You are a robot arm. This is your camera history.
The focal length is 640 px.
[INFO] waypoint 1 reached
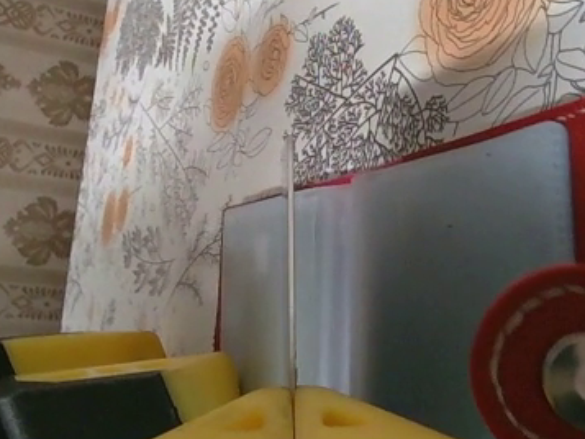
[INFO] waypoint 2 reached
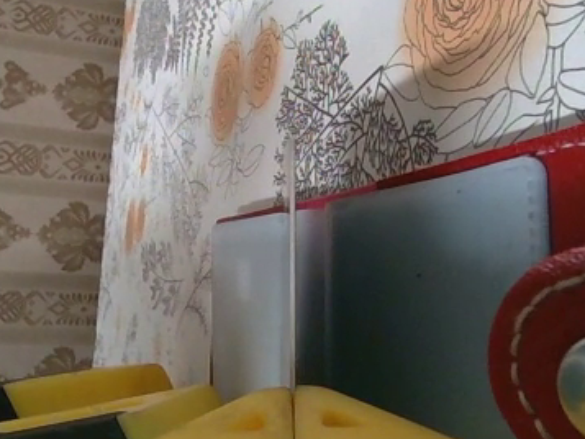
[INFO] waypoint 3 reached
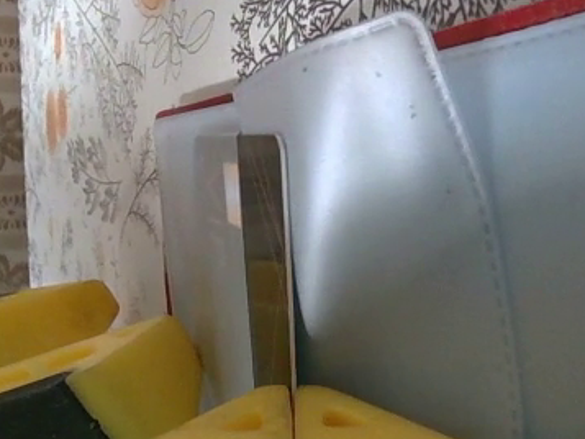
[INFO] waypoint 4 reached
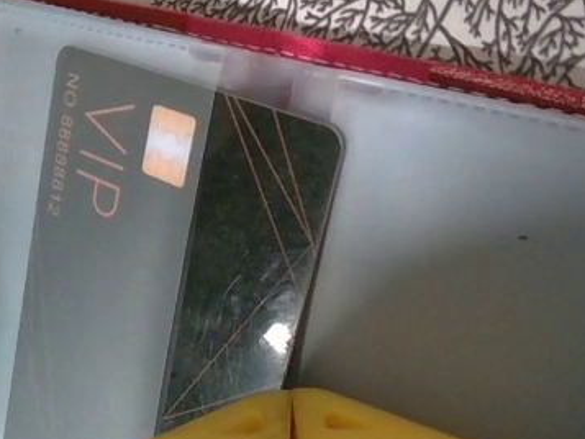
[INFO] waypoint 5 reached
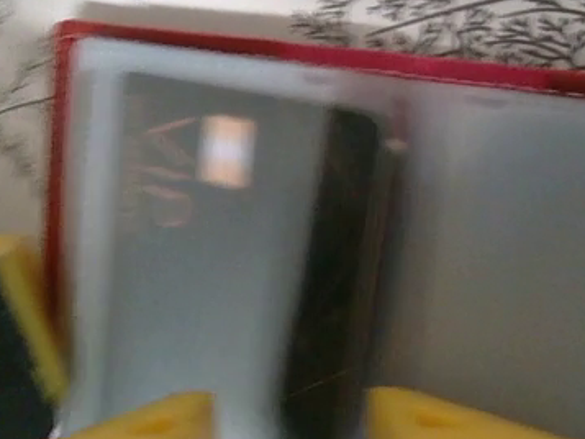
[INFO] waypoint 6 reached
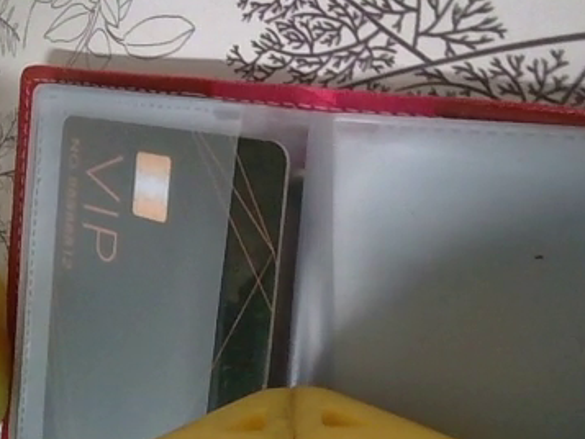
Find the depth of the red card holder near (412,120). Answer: 8.7 cm
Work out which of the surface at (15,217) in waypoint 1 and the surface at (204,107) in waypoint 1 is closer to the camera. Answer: the surface at (204,107) in waypoint 1
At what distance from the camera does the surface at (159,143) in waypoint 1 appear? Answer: 35.2 cm
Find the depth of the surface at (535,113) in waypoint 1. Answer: 11.5 cm
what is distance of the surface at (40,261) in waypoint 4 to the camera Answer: 12.5 cm
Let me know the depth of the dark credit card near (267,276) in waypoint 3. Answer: 11.5 cm
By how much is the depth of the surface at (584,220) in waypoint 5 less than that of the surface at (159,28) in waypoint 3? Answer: 10.4 cm
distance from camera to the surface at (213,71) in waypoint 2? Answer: 26.6 cm
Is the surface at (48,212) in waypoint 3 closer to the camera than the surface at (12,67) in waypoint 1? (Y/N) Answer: Y
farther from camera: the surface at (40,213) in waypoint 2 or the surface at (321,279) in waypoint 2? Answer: the surface at (40,213) in waypoint 2
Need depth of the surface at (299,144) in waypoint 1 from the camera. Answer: 20.1 cm
